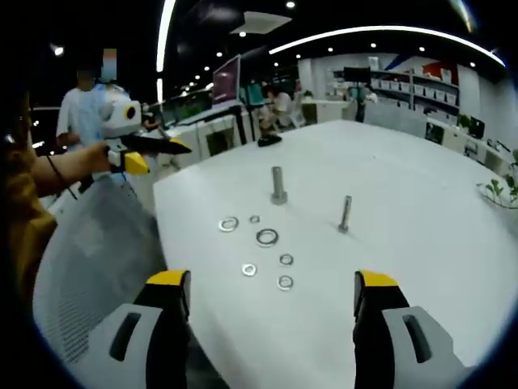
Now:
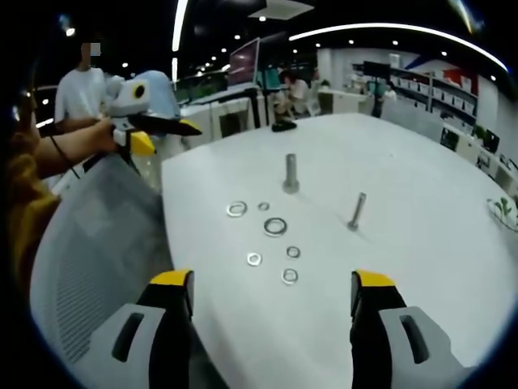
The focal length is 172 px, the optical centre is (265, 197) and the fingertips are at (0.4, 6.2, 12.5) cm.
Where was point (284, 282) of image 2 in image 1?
[280, 289]
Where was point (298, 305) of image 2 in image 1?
[296, 309]
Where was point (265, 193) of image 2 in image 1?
[255, 206]
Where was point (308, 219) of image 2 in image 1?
[299, 227]
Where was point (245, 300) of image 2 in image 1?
[244, 309]
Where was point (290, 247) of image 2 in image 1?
[283, 255]
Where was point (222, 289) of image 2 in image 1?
[220, 300]
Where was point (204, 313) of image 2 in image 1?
[206, 325]
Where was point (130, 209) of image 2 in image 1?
[125, 230]
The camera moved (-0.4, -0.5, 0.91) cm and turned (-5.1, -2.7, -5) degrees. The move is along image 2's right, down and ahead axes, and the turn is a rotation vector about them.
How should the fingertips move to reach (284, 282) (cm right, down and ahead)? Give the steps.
Match in image 1: (280, 289)
Lens distortion: too large to triangulate
Depth ≈ 17.4 cm
Right of the camera ≈ 2.1 cm
Down from the camera ≈ 9.4 cm
From the fingertips = (right, down, depth) - fingertips = (2.1, 9.4, 17.4) - (0.4, 6.2, 12.5) = (1.7, 3.2, 4.9) cm
Between the fingers? no
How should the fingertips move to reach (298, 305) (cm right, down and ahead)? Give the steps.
Match in image 1: (296, 309)
Lens distortion: too large to triangulate
Depth ≈ 15.1 cm
Right of the camera ≈ 3.4 cm
Down from the camera ≈ 11.1 cm
From the fingertips = (right, down, depth) - fingertips = (3.4, 11.1, 15.1) - (0.4, 6.2, 12.5) = (3.0, 4.9, 2.6) cm
Between the fingers? no
